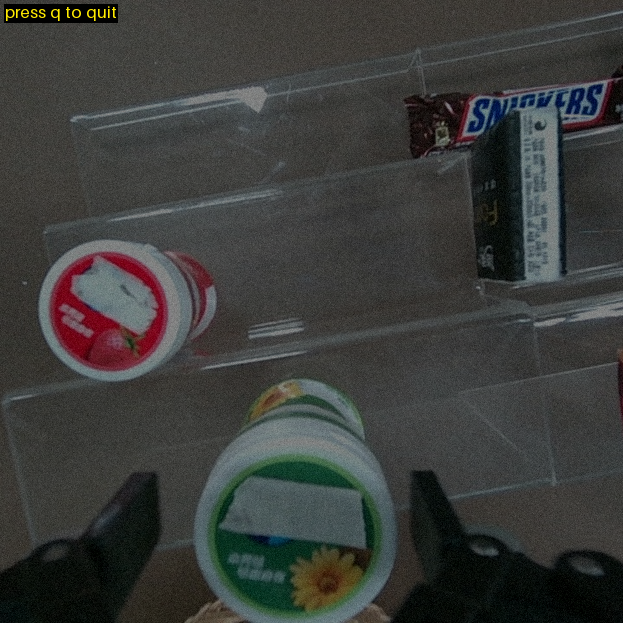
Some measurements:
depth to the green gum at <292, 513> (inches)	5
